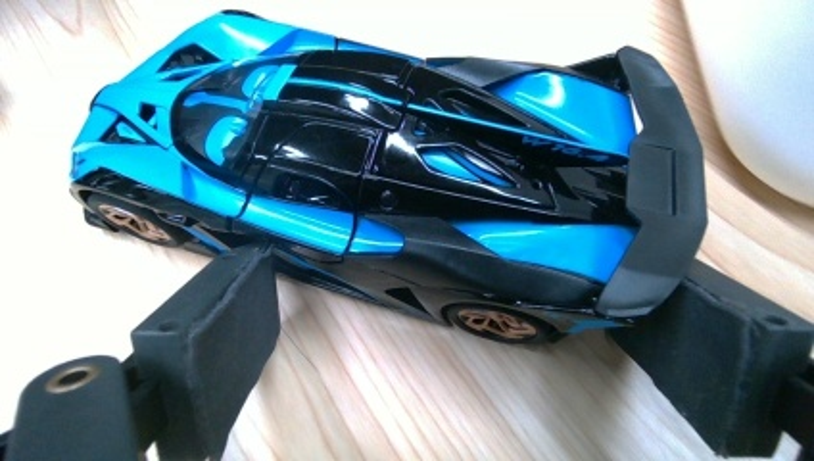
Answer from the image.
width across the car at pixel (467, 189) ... 2.3 inches
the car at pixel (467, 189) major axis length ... 5.0 inches
